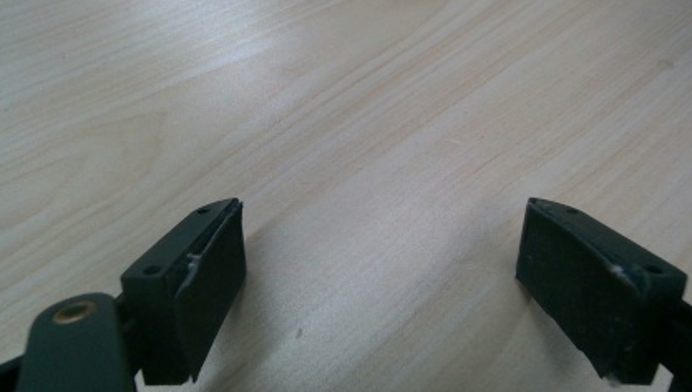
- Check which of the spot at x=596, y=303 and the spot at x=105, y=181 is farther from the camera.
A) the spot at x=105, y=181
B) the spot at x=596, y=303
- A) the spot at x=105, y=181
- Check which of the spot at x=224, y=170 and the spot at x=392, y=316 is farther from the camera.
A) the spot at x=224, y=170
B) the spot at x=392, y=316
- A) the spot at x=224, y=170
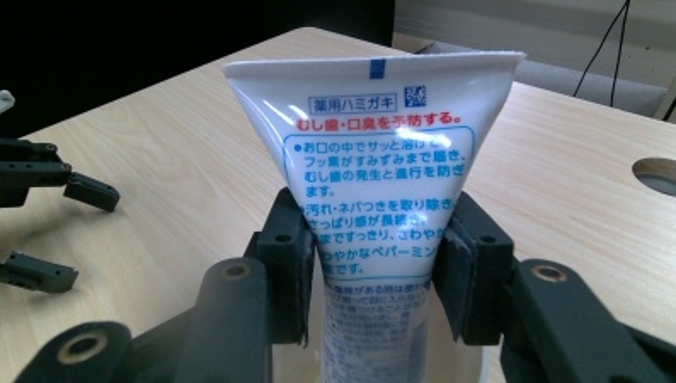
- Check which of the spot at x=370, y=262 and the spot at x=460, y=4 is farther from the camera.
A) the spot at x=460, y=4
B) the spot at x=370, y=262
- A) the spot at x=460, y=4
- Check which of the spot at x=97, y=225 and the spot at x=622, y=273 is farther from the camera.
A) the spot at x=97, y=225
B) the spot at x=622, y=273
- A) the spot at x=97, y=225
